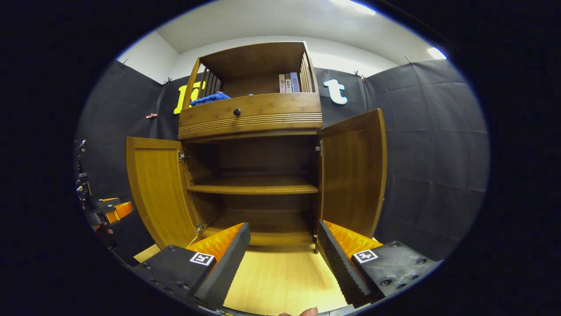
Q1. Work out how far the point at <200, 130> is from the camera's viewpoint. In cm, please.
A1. Approximately 44.3 centimeters.

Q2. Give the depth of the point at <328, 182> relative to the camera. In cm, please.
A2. Roughly 39.7 centimeters from the viewpoint.

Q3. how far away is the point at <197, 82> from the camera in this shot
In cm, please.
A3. Depth: 81.6 centimeters.

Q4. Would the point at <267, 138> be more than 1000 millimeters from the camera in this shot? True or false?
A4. false

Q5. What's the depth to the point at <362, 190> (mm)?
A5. 232 millimeters.

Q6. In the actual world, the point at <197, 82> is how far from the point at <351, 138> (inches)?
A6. ~47.2 inches

